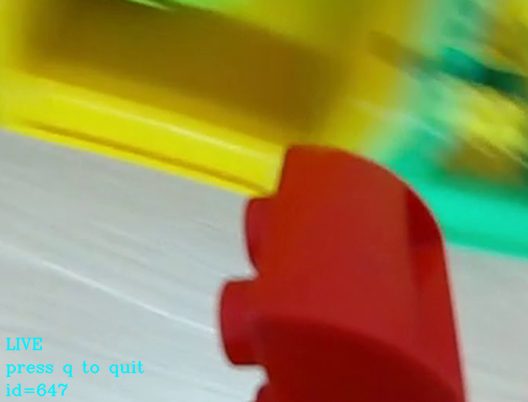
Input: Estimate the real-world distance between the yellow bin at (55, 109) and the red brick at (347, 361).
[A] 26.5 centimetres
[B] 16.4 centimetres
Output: [B]
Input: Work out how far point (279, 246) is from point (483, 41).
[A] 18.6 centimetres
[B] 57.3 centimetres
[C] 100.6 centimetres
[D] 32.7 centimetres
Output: [A]
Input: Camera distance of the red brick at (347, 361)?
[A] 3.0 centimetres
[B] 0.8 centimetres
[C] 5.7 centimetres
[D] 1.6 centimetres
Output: [C]
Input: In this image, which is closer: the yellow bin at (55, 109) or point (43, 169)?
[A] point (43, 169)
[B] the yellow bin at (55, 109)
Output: [B]
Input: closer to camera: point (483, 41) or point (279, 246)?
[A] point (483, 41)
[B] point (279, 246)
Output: [B]
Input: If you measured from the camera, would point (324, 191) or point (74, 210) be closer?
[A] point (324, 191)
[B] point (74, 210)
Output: [A]
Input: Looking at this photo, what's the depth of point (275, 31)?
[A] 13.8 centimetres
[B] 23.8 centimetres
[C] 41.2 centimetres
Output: [B]
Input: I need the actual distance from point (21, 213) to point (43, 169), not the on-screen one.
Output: 2.0 centimetres
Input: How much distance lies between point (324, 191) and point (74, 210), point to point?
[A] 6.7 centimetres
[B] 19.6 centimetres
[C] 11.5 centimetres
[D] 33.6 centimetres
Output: [B]
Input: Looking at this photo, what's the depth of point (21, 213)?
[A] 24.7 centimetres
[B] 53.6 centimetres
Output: [A]
